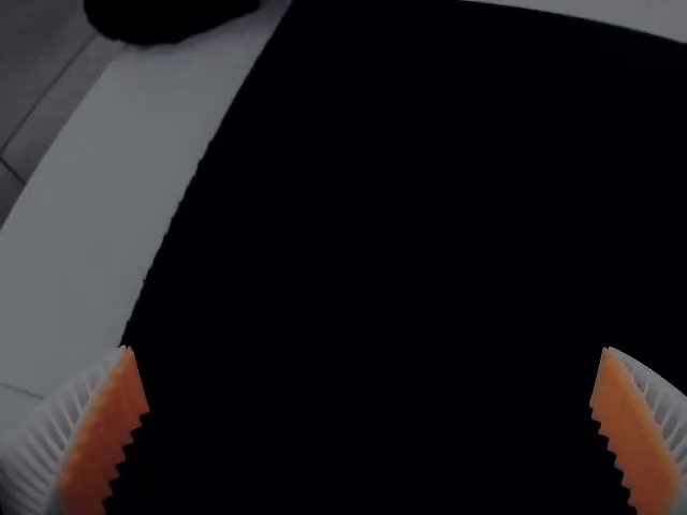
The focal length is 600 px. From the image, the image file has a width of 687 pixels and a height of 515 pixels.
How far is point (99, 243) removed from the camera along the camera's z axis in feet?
1.442

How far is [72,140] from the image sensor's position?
0.527 meters

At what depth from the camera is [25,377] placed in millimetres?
364

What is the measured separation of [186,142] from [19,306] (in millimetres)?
217

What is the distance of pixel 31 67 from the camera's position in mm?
2120

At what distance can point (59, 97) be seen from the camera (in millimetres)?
1895

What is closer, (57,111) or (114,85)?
(114,85)

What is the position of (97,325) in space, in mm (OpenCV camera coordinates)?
(-206, 43, 393)

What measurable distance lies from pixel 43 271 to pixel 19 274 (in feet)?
0.092

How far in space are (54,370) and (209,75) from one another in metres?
0.351

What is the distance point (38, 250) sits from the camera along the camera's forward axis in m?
0.438

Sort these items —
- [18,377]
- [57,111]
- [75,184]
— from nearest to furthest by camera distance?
[18,377]
[75,184]
[57,111]

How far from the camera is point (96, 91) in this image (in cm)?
57.7

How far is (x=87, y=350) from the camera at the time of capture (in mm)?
380

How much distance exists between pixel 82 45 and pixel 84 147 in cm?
211.6

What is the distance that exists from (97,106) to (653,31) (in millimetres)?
682

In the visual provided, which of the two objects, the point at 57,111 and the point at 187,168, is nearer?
the point at 187,168

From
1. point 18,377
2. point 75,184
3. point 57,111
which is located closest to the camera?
point 18,377

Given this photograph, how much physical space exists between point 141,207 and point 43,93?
1981 mm

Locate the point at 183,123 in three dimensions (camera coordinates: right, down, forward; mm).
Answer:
(-183, -138, 525)

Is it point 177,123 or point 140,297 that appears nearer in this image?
point 140,297

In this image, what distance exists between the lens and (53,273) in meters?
0.423

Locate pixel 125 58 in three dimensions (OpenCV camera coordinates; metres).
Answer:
(-0.303, -0.255, 0.616)
